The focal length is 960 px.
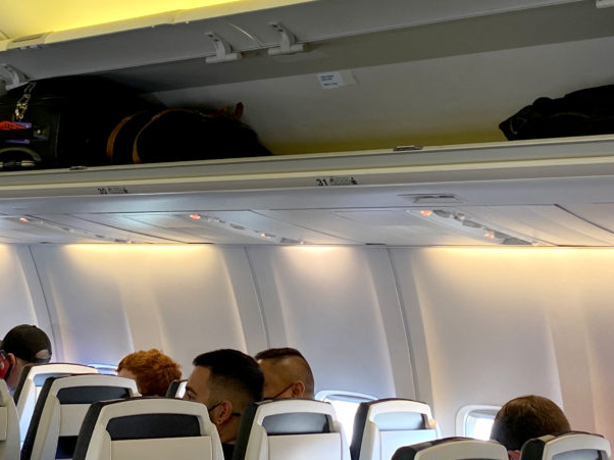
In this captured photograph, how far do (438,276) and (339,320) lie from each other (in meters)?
1.11

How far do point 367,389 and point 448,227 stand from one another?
247 centimetres

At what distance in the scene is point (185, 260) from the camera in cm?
911

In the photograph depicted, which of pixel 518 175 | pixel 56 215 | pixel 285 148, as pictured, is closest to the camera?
pixel 518 175

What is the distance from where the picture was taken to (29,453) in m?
4.39

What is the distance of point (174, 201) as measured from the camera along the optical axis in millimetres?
5719

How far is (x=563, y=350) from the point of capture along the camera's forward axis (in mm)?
6667

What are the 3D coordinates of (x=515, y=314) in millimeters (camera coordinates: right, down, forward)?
(1467, 593, 6896)

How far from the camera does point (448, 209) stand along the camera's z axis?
5.09m

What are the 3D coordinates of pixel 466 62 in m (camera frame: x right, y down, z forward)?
(0.78, -0.82, 4.71)

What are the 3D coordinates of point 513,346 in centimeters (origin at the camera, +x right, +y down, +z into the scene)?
(146, 82, 693)

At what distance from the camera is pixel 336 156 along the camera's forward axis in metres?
4.61

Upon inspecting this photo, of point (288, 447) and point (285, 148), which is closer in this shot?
point (288, 447)

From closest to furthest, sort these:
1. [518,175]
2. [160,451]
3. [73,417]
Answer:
[160,451] → [518,175] → [73,417]

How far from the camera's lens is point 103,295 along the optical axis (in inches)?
399

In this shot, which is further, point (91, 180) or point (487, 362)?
point (487, 362)

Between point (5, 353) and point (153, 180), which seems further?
point (5, 353)

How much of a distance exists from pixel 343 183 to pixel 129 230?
337 centimetres

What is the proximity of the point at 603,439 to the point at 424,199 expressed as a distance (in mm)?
1379

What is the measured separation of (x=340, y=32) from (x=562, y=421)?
7.57ft

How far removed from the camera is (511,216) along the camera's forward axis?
5.13 meters

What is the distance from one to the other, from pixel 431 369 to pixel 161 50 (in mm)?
3624

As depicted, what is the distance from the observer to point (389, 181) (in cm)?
445
